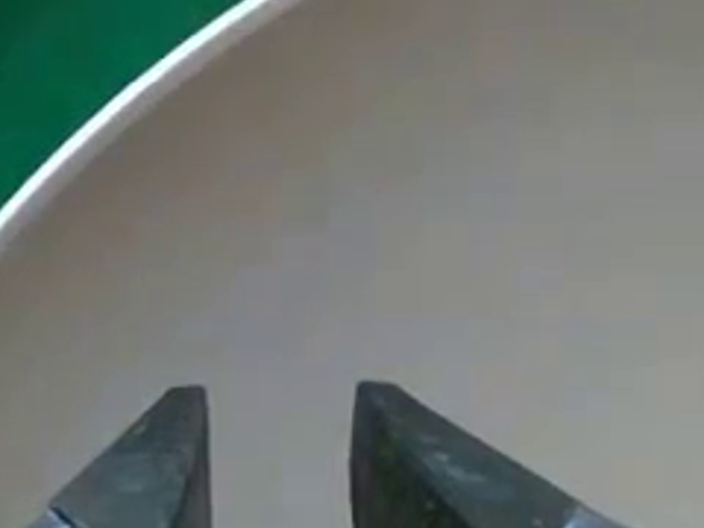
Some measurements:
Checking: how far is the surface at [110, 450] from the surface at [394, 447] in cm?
2.7
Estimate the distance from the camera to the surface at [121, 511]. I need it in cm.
7.2
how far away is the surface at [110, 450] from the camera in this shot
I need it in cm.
8.5
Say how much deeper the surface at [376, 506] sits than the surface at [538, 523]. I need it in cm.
2.0
